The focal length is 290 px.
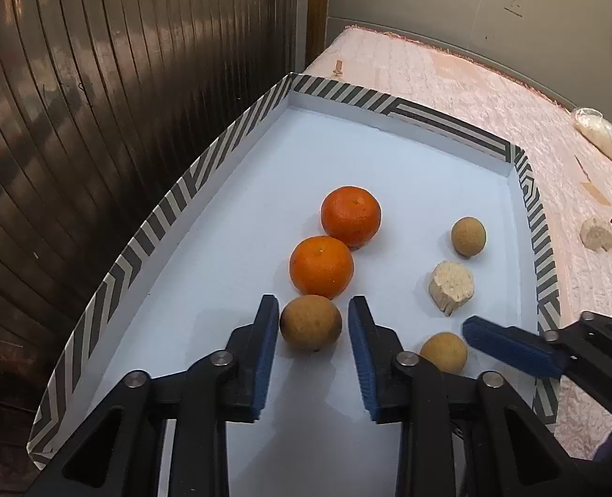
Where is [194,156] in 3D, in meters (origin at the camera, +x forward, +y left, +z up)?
(0.388, 0.166, 0.135)

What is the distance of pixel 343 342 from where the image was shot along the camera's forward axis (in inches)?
5.44

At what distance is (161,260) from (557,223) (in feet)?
1.06

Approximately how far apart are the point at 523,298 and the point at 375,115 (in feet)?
0.62

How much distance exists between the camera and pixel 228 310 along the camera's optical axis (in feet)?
0.47

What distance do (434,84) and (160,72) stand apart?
0.35 metres

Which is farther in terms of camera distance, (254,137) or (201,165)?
(254,137)

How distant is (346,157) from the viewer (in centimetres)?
21.3

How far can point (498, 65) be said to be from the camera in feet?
1.66

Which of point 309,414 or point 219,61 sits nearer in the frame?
point 309,414

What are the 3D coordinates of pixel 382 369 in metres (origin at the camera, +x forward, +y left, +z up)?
(0.079, -0.023, -0.036)

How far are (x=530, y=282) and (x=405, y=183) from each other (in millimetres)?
116

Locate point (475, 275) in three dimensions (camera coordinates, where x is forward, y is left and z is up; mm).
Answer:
(161, -108, -18)

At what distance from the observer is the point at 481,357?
5.21 inches

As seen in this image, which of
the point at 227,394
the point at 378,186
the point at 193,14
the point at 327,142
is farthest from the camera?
the point at 193,14

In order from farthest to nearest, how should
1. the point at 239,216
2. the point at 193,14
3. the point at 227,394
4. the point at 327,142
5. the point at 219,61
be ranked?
the point at 219,61
the point at 193,14
the point at 327,142
the point at 239,216
the point at 227,394

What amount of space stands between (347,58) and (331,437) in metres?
0.43

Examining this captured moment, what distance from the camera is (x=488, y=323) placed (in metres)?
0.12

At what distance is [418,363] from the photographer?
7.7cm

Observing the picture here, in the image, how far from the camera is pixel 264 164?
20.5cm

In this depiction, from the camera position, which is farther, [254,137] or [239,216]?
[254,137]

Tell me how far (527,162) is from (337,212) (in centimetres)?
18.0

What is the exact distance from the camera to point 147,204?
0.32 m
